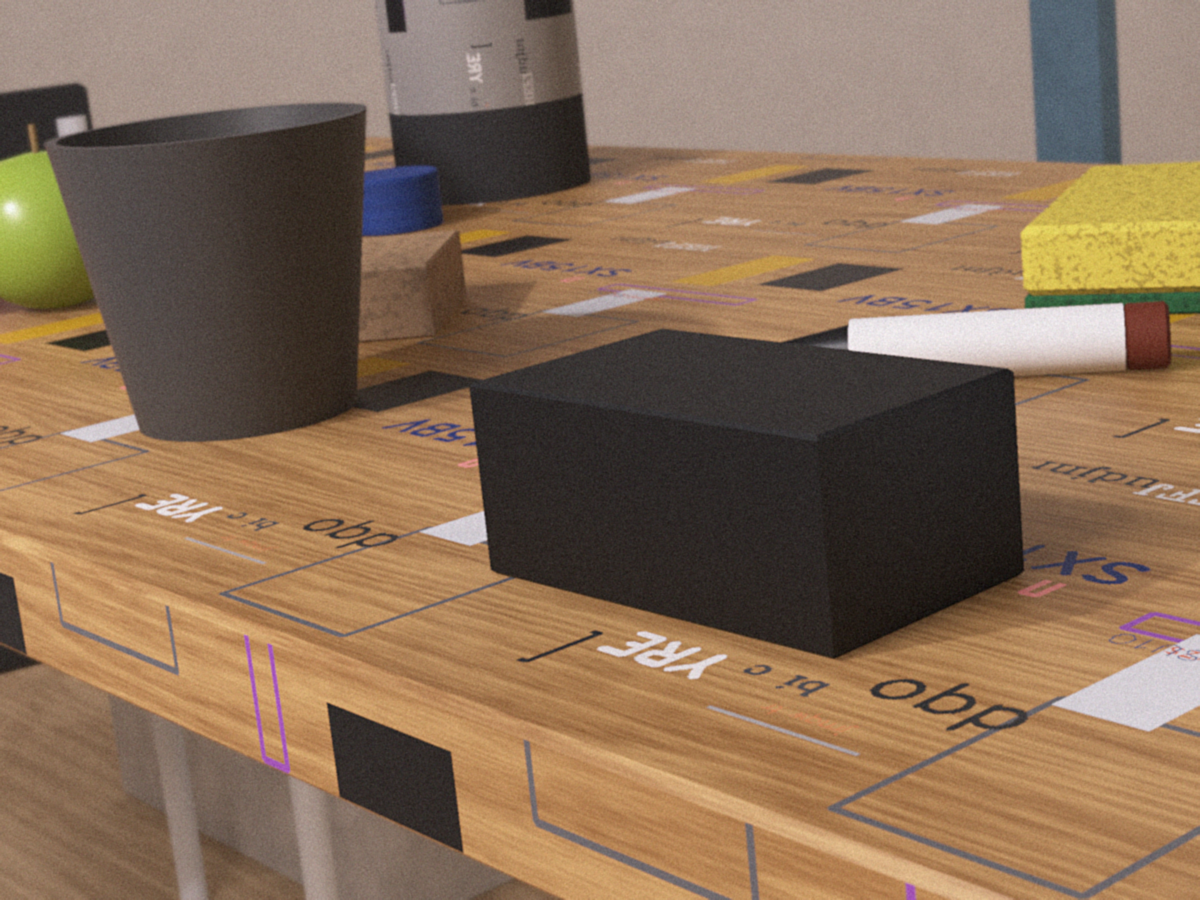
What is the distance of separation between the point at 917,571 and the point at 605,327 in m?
0.291

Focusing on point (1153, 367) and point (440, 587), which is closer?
point (440, 587)

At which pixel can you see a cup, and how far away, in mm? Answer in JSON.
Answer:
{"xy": [225, 262], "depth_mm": 539}

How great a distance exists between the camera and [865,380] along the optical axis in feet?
1.261

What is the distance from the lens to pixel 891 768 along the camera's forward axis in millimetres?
315

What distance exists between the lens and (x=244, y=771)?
2316mm

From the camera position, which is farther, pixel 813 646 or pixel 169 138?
pixel 169 138

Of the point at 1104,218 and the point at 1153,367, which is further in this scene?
the point at 1104,218

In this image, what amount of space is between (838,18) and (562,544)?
2893 mm

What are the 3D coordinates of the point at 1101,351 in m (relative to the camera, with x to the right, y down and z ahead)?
(0.122, -0.024, 0.527)

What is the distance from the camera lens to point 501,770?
13.88 inches

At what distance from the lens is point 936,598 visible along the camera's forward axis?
0.376 metres

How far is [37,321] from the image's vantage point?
763 mm

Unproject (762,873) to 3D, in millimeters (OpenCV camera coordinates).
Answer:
(23, 60, 307)

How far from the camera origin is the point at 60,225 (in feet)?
2.481

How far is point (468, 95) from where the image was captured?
0.934 meters

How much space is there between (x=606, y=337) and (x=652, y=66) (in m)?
2.709

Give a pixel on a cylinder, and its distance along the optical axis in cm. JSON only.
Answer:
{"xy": [401, 200], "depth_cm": 87.6}

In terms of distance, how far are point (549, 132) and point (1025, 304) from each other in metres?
0.382
